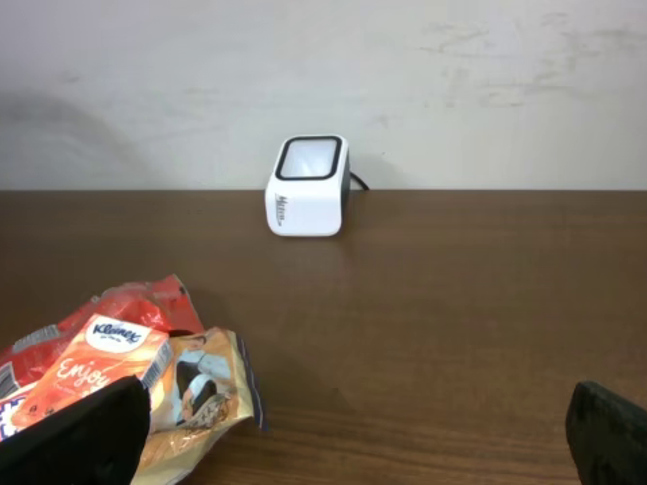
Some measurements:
In this picture, the orange pack at pixel (119, 349) is left of the gripper or right?
Left
How close are the fingertips to the glossy red plastic snack packet at pixel (151, 305), distance-wise? (Unit: metres)
0.289 m
find the forward offset of the orange pack at pixel (119, 349) from the fingertips along the gripper's pointing direction
(Unit: metres)
0.137 m
